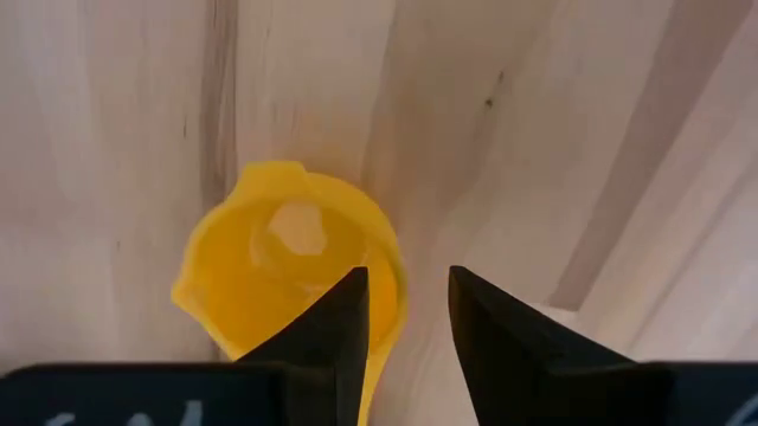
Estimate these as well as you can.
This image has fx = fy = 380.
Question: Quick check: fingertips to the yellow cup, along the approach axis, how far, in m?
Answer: 0.027 metres

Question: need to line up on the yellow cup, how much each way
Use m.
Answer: 0.037 metres left; 0.005 metres up

